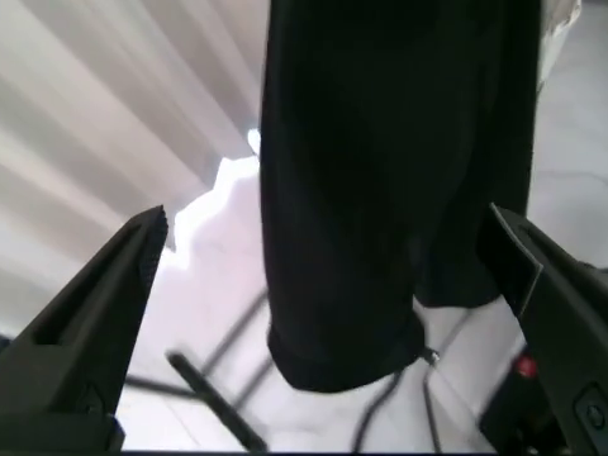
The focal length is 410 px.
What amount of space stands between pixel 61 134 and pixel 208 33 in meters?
0.504

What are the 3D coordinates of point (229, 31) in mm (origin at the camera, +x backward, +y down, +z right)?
(-1244, -598, -226)

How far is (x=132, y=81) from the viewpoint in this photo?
3.647 ft

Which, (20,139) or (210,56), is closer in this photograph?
(20,139)

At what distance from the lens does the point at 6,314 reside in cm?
111.5

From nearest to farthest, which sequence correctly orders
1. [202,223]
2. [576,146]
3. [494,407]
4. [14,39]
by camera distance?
1. [494,407]
2. [14,39]
3. [576,146]
4. [202,223]

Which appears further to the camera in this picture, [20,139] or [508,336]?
[20,139]

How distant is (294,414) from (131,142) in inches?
34.42

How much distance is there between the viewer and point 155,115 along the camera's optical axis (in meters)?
1.204

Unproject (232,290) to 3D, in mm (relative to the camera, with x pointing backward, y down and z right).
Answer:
(-1242, 189, -217)

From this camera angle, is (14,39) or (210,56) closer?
(14,39)

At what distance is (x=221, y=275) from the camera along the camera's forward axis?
1.277 metres

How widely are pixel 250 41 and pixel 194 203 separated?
56.4cm

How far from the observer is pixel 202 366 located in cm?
115.0

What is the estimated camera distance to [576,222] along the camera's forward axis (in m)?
1.029

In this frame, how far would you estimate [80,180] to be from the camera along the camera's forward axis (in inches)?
44.17

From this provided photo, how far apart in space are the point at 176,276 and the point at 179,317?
5.51 inches

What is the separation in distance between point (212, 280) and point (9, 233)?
558 mm

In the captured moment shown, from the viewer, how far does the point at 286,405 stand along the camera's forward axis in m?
1.030

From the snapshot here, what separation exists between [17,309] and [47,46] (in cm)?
71.9

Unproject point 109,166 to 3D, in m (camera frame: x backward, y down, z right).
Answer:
(-1.180, -0.179, -0.566)

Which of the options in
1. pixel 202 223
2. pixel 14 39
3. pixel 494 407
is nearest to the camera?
pixel 494 407

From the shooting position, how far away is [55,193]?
1.095 meters
